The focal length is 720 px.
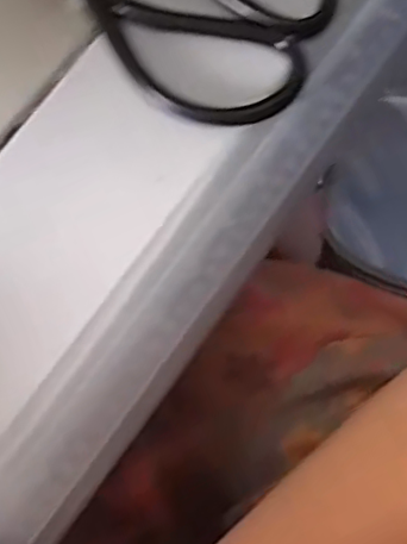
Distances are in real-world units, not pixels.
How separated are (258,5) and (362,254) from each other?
44.3cm

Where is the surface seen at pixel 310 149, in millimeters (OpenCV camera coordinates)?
(50, -57, 326)

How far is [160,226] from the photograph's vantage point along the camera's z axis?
0.31 meters

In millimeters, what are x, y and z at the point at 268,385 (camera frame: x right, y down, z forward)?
(42, 70, 459)

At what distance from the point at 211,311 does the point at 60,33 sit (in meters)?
0.14

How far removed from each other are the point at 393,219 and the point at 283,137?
461 millimetres

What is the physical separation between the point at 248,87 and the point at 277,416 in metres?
0.22

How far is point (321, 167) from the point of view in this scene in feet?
2.38

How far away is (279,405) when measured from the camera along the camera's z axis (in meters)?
0.46

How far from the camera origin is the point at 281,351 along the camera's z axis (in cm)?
46.9

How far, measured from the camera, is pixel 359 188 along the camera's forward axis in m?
0.74

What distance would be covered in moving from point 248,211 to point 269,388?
17.5cm

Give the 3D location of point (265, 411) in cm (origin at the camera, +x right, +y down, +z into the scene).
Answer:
(4.0, 8.6, 45.4)

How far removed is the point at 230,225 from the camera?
1.034 feet

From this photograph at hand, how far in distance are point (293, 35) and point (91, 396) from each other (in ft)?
0.59

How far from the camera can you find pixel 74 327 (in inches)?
12.03

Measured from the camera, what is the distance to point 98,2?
32.0 cm

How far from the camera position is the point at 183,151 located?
0.31 meters
